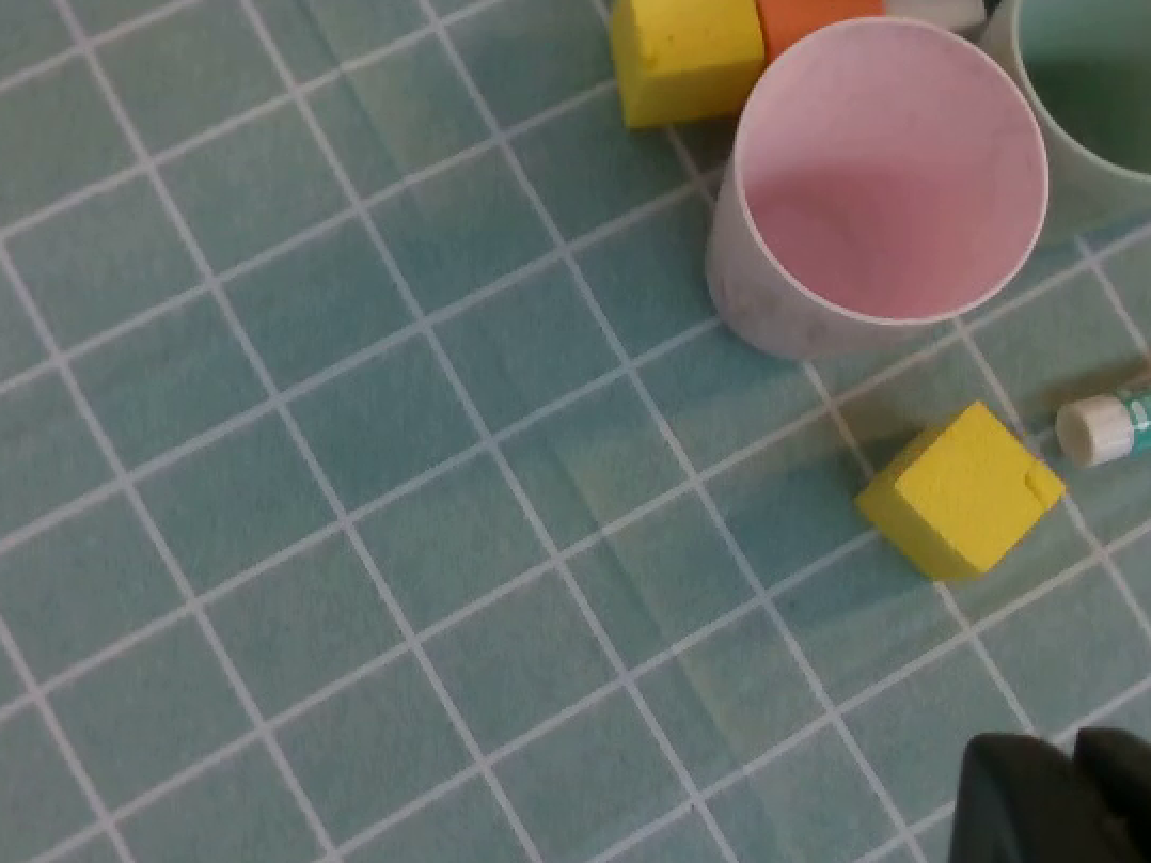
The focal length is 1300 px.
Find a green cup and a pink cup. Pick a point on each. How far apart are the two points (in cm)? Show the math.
Green cup: at (1139, 84), depth: about 38.6 cm
Pink cup: at (883, 178), depth: about 37.3 cm
Difference across the image: about 8.4 cm
Depth difference = 38.6 - 37.3 = 1.3 cm
Distance = sqrt(difference across the image^2 + depth difference^2) = sqrt(8.4^2 + 1.3^2) = 8.5 cm
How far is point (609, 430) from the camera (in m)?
0.39
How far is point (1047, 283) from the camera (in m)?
0.41
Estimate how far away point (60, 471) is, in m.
0.37
